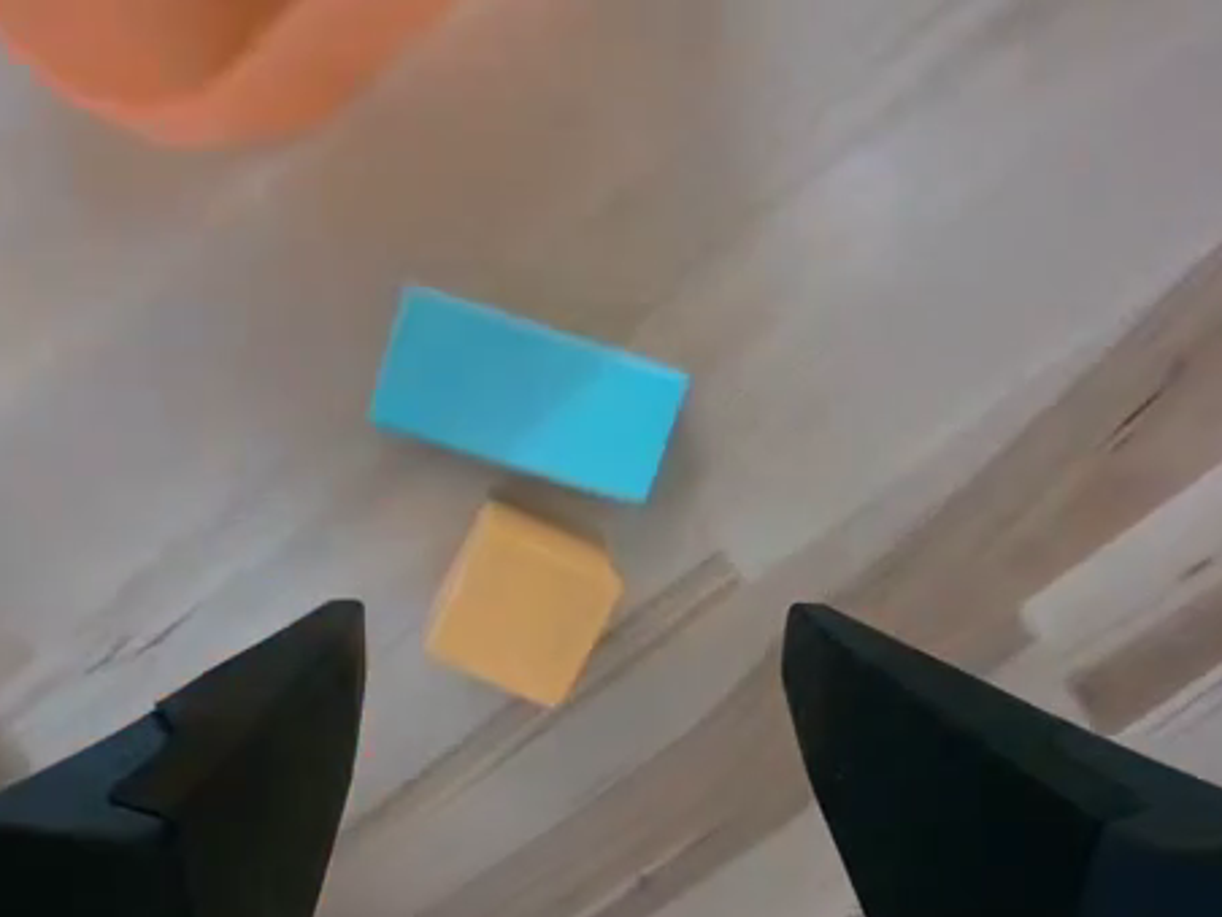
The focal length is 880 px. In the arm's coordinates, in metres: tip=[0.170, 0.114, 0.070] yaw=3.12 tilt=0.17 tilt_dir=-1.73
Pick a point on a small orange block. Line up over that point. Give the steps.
Small orange block: at (525, 601)
Where the gripper would land: (553, 526)
Gap right in the picture ≈ -0.006 m
Gap up in the picture ≈ -0.013 m
Picture right, in the arm's axes = (cos(yaw), sin(yaw)) = (cos(3.12), sin(3.12)) = (-1.000, 0.022)
Picture up, in the arm's axes = (-sin(yaw), cos(yaw)) = (-0.022, -1.000)
Move = gap right × picture right + gap up × picture up = -0.006 × (-1.000, 0.022) + (-0.013) × (-0.022, -1.000) = (0.006, 0.013) m
Target = tip + move = (0.170, 0.114) + (0.006, 0.013) = (0.176, 0.127) m
Distance to move = √(0.006² + 0.013²) = 0.014 m
Lined up before the move (within 0.02 m)? 0.014 < 0.02, so yes
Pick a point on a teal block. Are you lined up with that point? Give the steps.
Teal block: at (528, 398)
Where the gripper would land: (553, 526)
Gap right in the picture ≈ -0.006 m
Gap up in the picture ≈ 0.027 m
Picture right, in the arm's axes = (cos(yaw), sin(yaw)) = (cos(3.12), sin(3.12)) = (-1.000, 0.022)
Picture up, in the arm's axes = (-sin(yaw), cos(yaw)) = (-0.022, -1.000)
Move = gap right × picture right + gap up × picture up = -0.006 × (-1.000, 0.022) + 0.027 × (-0.022, -1.000) = (0.005, -0.027) m
Target = tip + move = (0.170, 0.114) + (0.005, -0.027) = (0.175, 0.087) m
Distance to move = √(0.005² + (-0.027)²) = 0.027 m
Lined up (within 0.02 m)? 0.027 ≥ 0.02, so no
